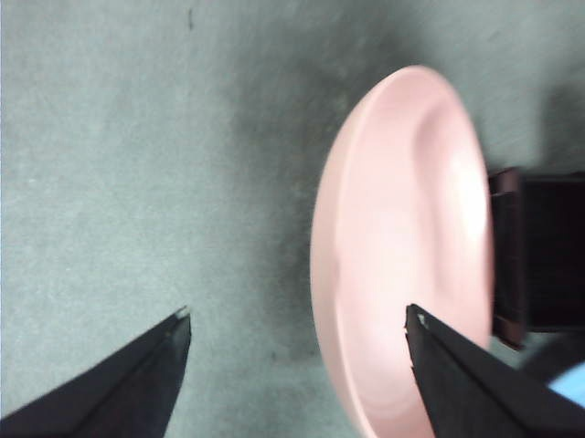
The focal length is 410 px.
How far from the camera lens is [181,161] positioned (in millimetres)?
319

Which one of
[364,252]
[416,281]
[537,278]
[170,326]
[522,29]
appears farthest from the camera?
[522,29]

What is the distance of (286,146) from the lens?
0.319 m

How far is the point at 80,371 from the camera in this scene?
31.2 centimetres

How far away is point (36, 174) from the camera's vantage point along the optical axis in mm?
319

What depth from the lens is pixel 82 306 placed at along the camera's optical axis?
314mm

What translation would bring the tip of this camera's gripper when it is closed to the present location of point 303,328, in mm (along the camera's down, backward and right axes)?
(53, -189, 2)

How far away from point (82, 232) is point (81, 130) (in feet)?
0.256

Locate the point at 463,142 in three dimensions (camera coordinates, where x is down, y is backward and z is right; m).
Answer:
(-0.050, -0.272, 0.107)

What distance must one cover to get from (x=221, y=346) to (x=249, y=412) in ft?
0.174

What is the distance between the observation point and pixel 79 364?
31.2 centimetres

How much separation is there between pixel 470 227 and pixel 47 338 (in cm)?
31.8

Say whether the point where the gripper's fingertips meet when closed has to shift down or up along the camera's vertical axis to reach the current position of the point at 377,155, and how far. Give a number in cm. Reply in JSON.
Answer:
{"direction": "up", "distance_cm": 6.7}

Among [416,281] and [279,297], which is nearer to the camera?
[416,281]

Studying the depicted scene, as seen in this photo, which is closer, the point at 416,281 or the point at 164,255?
the point at 416,281

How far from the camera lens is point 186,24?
325mm

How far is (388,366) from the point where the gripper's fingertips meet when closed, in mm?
131

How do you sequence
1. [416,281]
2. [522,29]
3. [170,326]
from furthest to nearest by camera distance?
1. [522,29]
2. [416,281]
3. [170,326]

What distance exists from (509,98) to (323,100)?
5.63 inches

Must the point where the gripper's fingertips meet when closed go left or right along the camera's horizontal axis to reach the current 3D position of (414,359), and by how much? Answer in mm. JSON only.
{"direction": "right", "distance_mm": 30}

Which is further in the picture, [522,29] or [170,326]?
[522,29]

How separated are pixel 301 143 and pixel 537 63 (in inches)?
7.58

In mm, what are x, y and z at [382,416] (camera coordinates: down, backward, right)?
(100, -211, 42)

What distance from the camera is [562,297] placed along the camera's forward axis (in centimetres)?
30.2

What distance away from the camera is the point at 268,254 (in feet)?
1.035

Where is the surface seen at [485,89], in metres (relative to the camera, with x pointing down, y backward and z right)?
(-0.100, -0.321, 0.143)

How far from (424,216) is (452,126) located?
0.198ft
